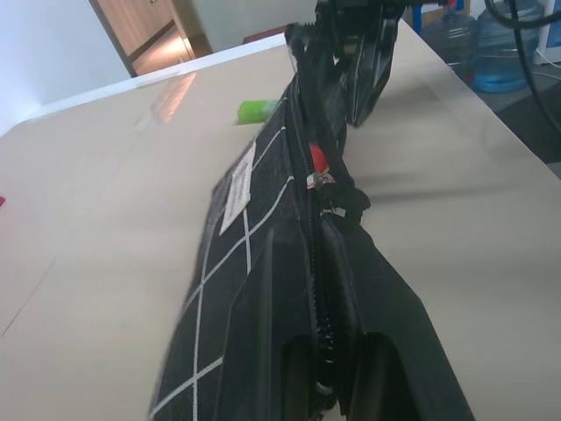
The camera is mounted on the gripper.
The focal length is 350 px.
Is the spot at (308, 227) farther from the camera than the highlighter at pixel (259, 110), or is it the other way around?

highlighter at pixel (259, 110)

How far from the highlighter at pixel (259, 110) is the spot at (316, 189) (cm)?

28.7

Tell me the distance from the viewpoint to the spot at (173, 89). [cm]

55.2

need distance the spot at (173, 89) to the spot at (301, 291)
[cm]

55.9

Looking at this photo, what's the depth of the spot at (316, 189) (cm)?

9.9

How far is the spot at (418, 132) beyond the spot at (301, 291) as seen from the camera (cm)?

22.1

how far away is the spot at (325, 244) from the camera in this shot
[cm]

7.8

